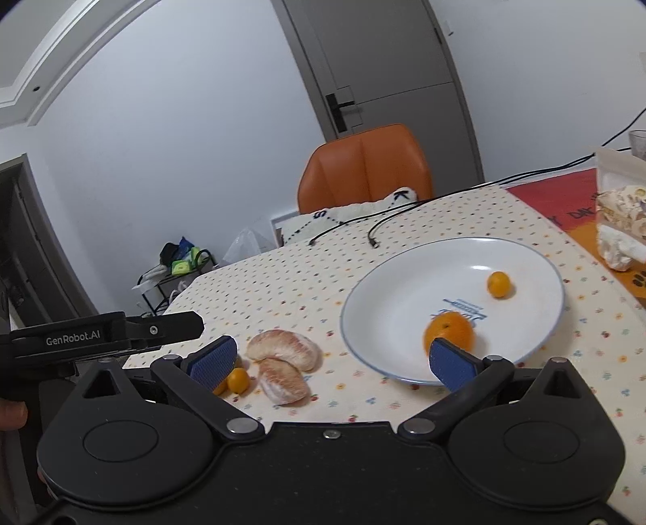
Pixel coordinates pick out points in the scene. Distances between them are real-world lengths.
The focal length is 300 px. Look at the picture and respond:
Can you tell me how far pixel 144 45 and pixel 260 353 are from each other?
2.216m

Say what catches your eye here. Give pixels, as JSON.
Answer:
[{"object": "orange", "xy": [452, 331]}]

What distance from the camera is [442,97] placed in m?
1.449

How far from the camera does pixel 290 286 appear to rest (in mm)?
454

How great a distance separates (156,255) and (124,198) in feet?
1.650

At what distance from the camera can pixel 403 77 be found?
141.9cm

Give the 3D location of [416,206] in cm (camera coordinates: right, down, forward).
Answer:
(16.7, -12.0, 57.5)

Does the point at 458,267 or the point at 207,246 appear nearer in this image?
the point at 458,267

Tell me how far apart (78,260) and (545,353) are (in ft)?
9.948

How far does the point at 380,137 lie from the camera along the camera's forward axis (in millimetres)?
896

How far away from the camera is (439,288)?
1.010ft

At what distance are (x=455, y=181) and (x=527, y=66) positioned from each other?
95.6cm

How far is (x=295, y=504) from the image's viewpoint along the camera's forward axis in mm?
37

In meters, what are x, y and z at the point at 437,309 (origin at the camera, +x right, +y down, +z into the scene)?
(0.104, 0.041, 0.283)

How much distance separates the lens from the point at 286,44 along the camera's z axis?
4.467 feet

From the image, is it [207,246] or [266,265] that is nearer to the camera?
[266,265]

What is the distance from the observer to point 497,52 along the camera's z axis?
2.882 ft

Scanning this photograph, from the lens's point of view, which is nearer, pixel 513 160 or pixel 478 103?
pixel 513 160
